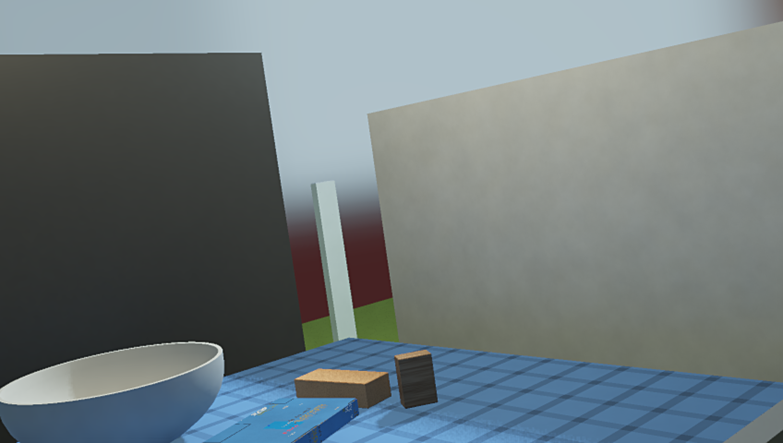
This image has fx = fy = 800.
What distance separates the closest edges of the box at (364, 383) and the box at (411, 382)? 3 centimeters
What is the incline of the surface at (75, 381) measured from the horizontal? 78 degrees
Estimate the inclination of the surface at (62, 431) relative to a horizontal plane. 72 degrees
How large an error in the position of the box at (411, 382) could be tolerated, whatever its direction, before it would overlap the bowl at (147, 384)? 21 centimeters
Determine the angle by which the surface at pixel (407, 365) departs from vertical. 0 degrees
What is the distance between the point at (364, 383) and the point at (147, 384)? 27 centimeters
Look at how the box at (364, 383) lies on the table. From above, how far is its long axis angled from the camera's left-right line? 36 degrees
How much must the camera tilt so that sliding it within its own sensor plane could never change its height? 86 degrees
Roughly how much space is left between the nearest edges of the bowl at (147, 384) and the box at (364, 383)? 10 centimeters
